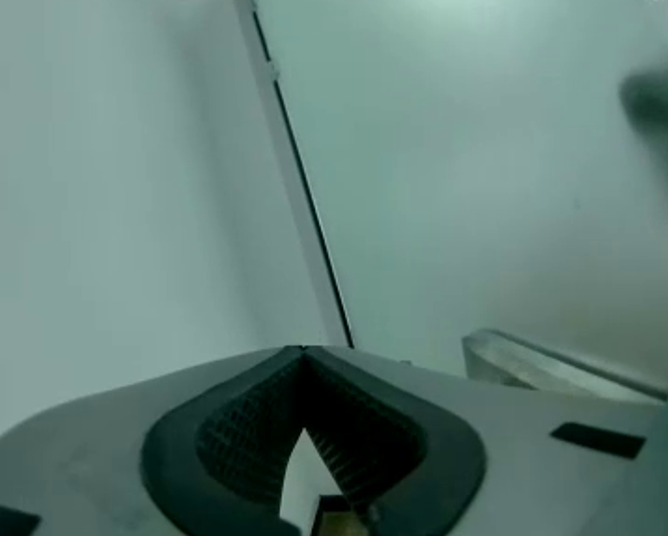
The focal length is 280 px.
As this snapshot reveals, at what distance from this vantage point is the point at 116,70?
444 millimetres

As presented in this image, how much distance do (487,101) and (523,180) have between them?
0.942 ft

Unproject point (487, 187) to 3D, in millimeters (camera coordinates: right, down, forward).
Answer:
(509, -243, 853)

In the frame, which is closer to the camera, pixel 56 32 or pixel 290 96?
pixel 56 32

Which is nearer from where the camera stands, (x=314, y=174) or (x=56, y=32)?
(x=56, y=32)

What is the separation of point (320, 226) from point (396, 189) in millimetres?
277

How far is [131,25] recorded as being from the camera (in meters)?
0.478

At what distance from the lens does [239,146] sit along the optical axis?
85.9cm

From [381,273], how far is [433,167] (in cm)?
38.5

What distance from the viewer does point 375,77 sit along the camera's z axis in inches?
31.87

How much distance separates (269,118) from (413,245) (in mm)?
638

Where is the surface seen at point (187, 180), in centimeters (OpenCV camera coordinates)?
(-41.0, -23.7, 69.6)

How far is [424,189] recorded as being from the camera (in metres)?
0.874

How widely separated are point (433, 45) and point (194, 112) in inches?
34.04

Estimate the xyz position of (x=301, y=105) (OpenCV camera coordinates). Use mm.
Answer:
(-103, -549, 847)

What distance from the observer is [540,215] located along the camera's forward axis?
0.856 meters

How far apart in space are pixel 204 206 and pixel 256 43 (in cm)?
63.7

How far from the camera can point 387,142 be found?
854 mm

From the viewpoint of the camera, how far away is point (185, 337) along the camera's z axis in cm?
59.3

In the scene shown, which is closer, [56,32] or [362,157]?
[56,32]

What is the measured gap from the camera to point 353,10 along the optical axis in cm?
75.6
